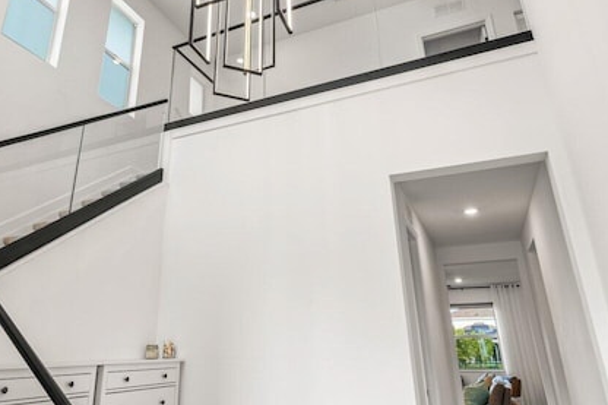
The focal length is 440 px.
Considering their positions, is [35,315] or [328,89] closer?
[35,315]

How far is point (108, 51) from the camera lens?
5791mm

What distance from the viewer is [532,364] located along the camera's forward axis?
1124cm

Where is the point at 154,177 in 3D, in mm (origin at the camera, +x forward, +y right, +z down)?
(4166, -1482, -248)

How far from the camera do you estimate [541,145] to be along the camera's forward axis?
3.22 metres

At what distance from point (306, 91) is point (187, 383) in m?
2.73

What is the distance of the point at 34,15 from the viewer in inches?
185

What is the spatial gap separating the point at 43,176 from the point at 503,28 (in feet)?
21.1

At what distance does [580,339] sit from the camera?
3863 millimetres

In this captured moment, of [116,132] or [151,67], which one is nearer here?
[116,132]

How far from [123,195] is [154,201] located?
38 cm

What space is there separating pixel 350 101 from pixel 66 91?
3.48 m

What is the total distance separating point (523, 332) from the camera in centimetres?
1138

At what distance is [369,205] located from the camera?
11.5 ft

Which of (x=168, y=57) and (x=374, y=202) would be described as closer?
(x=374, y=202)

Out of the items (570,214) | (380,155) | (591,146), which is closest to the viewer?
(591,146)

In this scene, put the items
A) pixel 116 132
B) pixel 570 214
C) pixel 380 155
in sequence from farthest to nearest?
pixel 116 132, pixel 380 155, pixel 570 214

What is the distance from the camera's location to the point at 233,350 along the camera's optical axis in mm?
3578

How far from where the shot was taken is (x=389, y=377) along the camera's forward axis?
3.12 meters

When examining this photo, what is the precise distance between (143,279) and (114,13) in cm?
437

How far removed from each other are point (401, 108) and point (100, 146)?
9.54 feet

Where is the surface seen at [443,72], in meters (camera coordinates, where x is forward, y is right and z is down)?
(3.58, 1.11, -1.05)

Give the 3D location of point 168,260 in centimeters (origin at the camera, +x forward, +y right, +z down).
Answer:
(404, -128, 54)
